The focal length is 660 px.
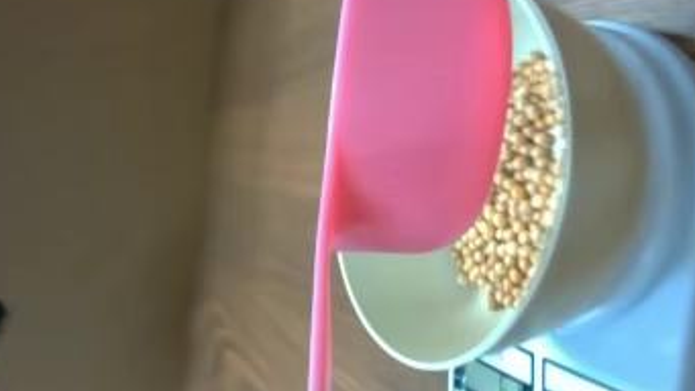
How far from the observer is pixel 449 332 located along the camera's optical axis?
301 millimetres

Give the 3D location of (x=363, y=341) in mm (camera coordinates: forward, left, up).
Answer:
(528, -13, -117)

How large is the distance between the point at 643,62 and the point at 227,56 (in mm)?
772

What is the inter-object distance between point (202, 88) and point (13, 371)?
0.509 metres

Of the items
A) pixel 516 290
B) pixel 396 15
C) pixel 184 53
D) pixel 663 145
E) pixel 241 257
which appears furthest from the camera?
pixel 184 53

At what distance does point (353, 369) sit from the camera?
1.767 ft

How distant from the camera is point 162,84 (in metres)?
0.999

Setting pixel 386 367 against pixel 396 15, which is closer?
pixel 396 15

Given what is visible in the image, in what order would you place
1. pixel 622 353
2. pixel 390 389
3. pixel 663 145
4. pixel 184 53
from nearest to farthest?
pixel 663 145 → pixel 622 353 → pixel 390 389 → pixel 184 53

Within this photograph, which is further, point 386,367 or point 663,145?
point 386,367

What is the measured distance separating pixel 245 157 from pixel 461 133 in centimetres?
73.2

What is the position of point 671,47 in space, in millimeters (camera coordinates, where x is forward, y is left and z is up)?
(275, -133, 61)

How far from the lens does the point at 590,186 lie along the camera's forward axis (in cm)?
21.8

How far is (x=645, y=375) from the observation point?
26.8 centimetres

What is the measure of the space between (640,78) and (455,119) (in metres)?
0.161

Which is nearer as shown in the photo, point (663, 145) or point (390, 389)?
point (663, 145)

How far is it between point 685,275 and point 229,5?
2.755 feet

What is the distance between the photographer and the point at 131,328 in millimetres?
1018

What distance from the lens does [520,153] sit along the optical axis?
0.998 feet

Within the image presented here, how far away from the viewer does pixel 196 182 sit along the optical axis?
1.034m

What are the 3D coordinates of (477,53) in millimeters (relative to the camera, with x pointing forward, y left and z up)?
(130, -25, 27)

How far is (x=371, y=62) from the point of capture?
0.128 metres

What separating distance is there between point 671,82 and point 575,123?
80 millimetres
